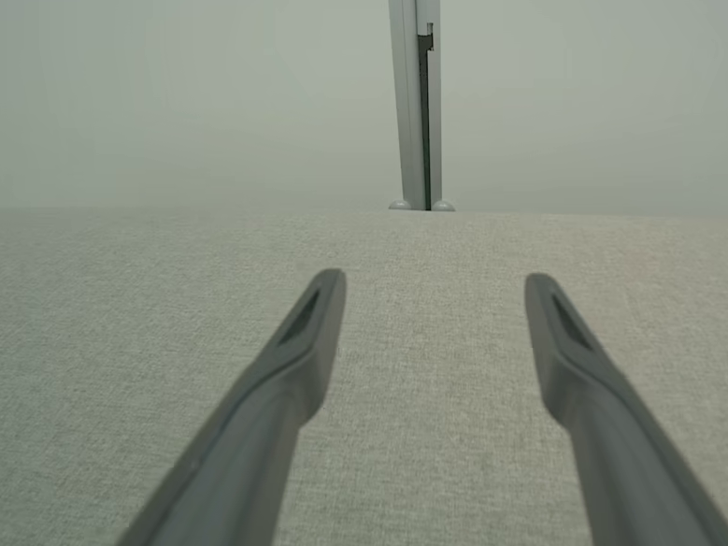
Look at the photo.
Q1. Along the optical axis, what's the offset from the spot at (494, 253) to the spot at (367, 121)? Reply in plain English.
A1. The spot at (367, 121) sits 34.9 centimeters further back.

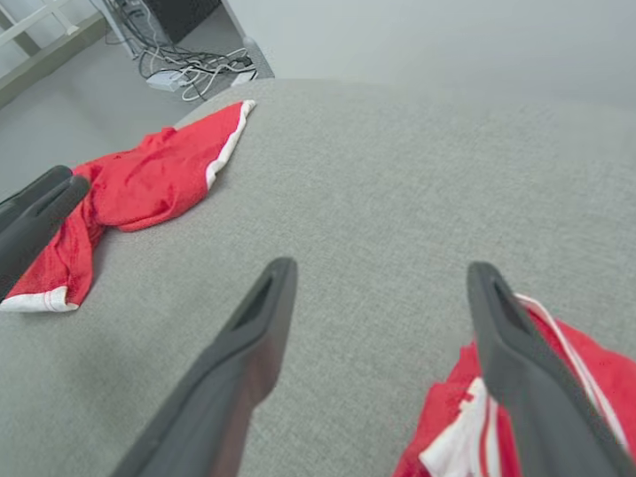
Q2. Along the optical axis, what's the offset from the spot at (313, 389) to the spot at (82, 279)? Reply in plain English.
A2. The spot at (82, 279) sits 16.6 centimeters further back.

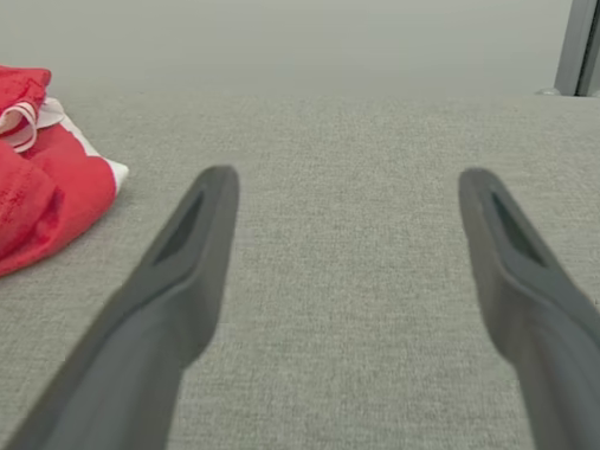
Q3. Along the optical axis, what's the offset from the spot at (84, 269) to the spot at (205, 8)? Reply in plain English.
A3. The spot at (205, 8) sits 44.2 centimeters further back.

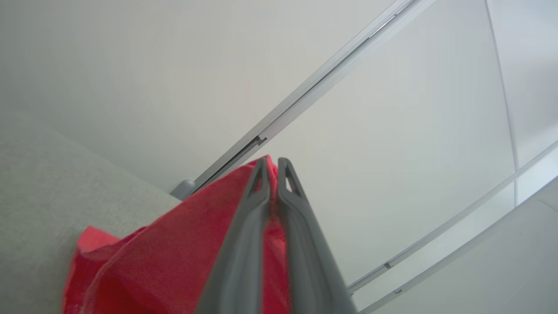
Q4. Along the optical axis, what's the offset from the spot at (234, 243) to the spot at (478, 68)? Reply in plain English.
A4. The spot at (478, 68) sits 63.0 centimeters further back.

